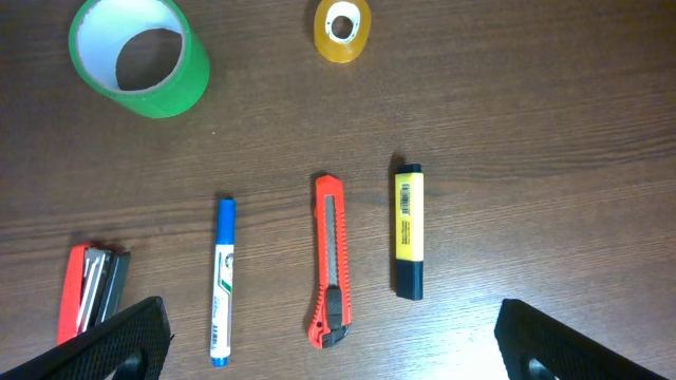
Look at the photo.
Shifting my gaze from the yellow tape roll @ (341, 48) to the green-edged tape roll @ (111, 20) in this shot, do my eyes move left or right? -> Left
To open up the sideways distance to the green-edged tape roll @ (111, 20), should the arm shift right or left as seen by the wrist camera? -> Right
